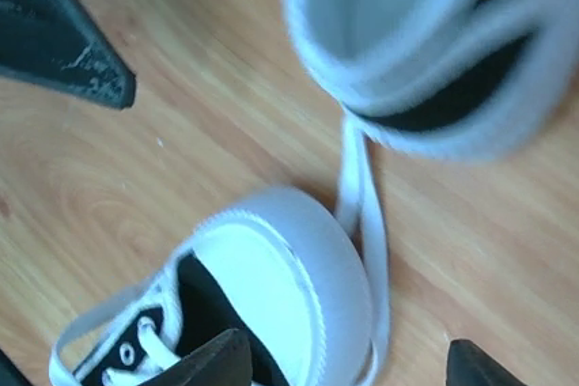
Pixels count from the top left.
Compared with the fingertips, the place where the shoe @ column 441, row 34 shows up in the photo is higher.
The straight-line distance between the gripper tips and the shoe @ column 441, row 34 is 7.8 centimeters.
